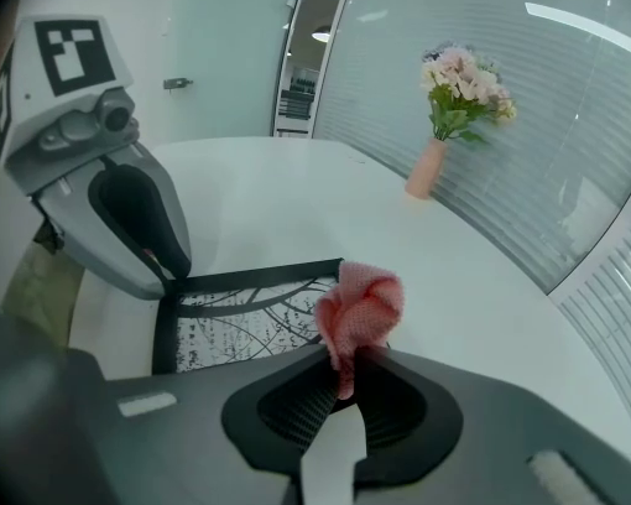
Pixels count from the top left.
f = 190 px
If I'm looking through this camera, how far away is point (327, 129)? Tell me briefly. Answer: Along the camera's viewing axis, point (327, 129) is 75.5 centimeters out.
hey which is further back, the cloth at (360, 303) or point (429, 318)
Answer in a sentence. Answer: Between the cloth at (360, 303) and point (429, 318), the object deeper in the scene is point (429, 318).
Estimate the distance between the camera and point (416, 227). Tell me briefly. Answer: The picture puts point (416, 227) at a depth of 26.8 centimeters.
